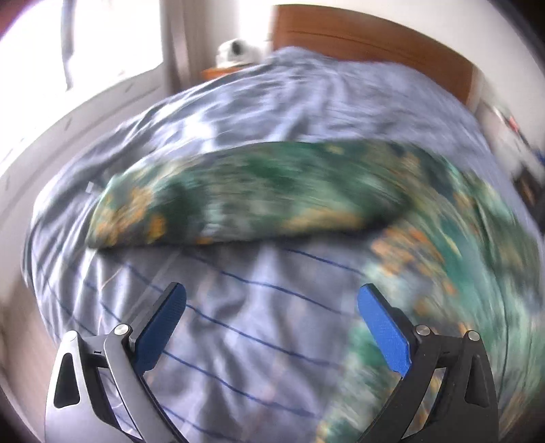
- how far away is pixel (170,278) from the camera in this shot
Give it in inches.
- 7.9 inches
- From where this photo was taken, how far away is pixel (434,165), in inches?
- 13.1 inches
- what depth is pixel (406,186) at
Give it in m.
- 0.269 meters
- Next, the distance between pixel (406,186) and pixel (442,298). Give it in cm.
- 17.5 centimeters
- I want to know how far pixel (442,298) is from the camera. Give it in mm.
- 168 millimeters
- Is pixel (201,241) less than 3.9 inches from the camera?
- nope
